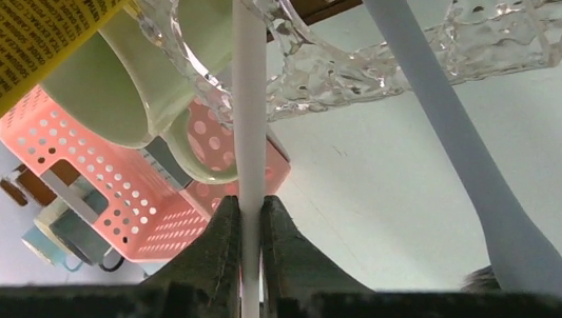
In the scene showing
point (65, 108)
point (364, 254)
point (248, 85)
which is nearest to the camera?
point (248, 85)

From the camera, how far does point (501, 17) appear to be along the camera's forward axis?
0.092 metres

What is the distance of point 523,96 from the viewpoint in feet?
0.662

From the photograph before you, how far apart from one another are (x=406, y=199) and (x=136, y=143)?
18.6 centimetres

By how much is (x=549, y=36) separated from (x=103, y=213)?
0.507 metres

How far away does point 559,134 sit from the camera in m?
0.205

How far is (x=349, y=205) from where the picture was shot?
0.344 m

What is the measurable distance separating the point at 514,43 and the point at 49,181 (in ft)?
1.664

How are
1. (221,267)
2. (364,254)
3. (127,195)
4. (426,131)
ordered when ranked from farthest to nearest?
1. (127,195)
2. (364,254)
3. (426,131)
4. (221,267)

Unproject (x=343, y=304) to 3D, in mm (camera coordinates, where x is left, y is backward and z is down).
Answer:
(-5, -34, 11)

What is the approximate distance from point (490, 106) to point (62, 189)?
1.486 ft

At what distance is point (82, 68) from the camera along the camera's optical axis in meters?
0.205

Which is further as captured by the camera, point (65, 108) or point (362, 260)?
point (362, 260)

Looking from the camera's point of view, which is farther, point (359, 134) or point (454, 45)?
point (359, 134)

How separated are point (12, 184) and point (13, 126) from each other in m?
0.350

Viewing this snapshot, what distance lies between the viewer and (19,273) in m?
0.855

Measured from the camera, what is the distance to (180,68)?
0.142 m

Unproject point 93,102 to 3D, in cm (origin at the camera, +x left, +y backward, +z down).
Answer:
(8.6, -20.1, -2.6)

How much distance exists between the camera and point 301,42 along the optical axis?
0.357 ft

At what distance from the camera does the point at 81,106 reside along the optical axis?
202mm

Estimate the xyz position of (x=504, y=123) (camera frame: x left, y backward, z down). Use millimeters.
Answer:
(-104, -217, -17)

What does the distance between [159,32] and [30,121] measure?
0.433 m

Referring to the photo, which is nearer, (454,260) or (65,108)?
(65,108)
